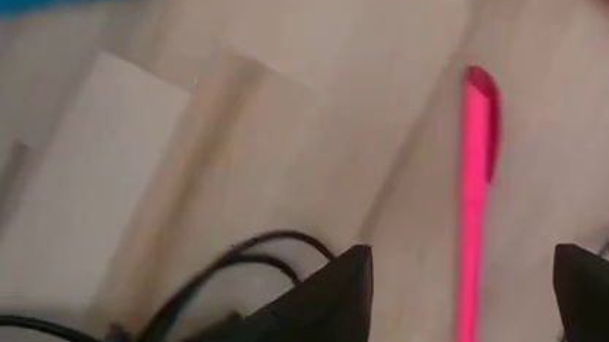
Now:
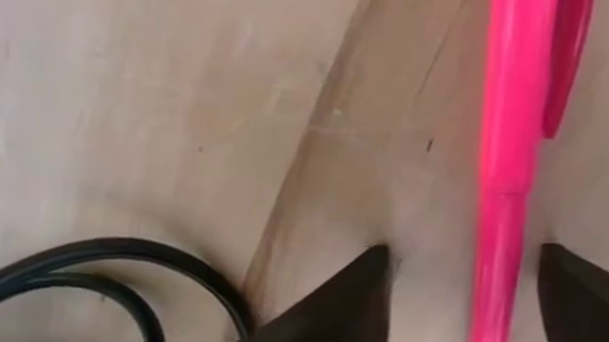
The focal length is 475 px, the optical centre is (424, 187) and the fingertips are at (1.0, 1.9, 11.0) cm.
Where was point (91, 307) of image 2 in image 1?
[261, 275]
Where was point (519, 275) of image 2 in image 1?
[481, 248]
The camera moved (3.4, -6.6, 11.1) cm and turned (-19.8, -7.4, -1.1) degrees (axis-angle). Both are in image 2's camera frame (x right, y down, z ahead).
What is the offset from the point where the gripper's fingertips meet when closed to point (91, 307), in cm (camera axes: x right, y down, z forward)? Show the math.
Same point in image 1: (261, 275)
Lens distortion: small
With the camera's turn undone = (261, 275) rotated by (19.8, 7.4, 1.1) degrees = (328, 106)
Parallax in x = 328 − 91 = 237 px
Pixels from centre = 328 − 424 = -96 px
Depth = (focal length × move right − pixels from centre × move ahead) ÷ parallax = (475 × 3.4 − (-96) × 11.1) ÷ 237 = (1615 − (-1065.6)) ÷ 237 = 2680.6 ÷ 237 = 11.3 cm
Right of the camera = (x − centre x) × depth ÷ focal length = (91 − 424) × 11.3 ÷ 475 = -7.9 cm
Down from the camera = (y − centre y) × depth ÷ focal length = (307 − 187) × 11.3 ÷ 475 = 2.9 cm
From the fingertips = (right, down, depth) − fingertips = (-7.9, 2.9, 11.3) − (1.0, 1.9, 11.0) = (-8.9, 1.0, 0.3) cm
Is that point where the fingertips would close? no
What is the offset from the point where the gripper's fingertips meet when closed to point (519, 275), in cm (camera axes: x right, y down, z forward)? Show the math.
Same point in image 1: (481, 248)
Lens distortion: small
With the camera's turn undone = (481, 248) rotated by (19.8, 7.4, 1.1) degrees = (547, 83)
Parallax in y = 83 − 275 = -192 px
Pixels from centre = 83 − 187 = -104 px
Depth = (focal length × move down − pixels from centre × move ahead) ÷ parallax = (475 × (-6.6) − (-104) × 11.1) ÷ (-192) = (-3135 − (-1154.4)) ÷ (-192) = -1980.6 ÷ (-192) = 10.3 cm
Right of the camera = (x − centre x) × depth ÷ focal length = (519 − 424) × 10.3 ÷ 475 = 2.1 cm
Down from the camera = (y − centre y) × depth ÷ focal length = (275 − 187) × 10.3 ÷ 475 = 1.9 cm
From the fingertips = (right, down, depth) − fingertips = (2.1, 1.9, 10.3) − (1.0, 1.9, 11.0) = (1.1, 0.0, -0.7) cm
Is that point where the fingertips would close? yes
